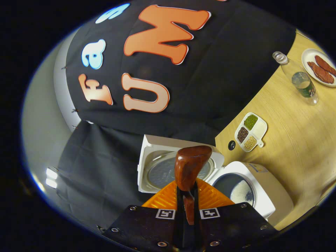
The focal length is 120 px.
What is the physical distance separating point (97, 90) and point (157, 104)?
473 millimetres

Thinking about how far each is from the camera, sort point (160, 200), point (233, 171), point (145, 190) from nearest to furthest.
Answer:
1. point (160, 200)
2. point (233, 171)
3. point (145, 190)

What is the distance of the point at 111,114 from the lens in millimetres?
876

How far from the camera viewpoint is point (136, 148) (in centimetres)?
89.0

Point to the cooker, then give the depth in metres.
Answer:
(261, 199), 0.118 metres

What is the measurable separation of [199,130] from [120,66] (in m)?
0.763

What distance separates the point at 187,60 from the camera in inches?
16.46

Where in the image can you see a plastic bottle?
(298, 78)

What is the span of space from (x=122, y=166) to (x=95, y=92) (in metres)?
0.662

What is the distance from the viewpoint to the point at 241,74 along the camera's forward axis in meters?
0.404

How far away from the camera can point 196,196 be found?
8.3cm

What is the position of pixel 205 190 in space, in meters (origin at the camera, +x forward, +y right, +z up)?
(0.092, 0.036, -0.075)

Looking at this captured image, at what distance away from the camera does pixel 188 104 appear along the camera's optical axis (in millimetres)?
660

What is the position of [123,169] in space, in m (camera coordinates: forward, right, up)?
(0.745, -0.346, -0.363)

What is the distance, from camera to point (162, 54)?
1.348ft

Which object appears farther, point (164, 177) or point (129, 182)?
point (129, 182)

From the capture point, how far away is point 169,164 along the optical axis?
0.792 feet

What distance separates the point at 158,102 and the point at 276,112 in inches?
24.55

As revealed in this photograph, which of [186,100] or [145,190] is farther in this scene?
[186,100]
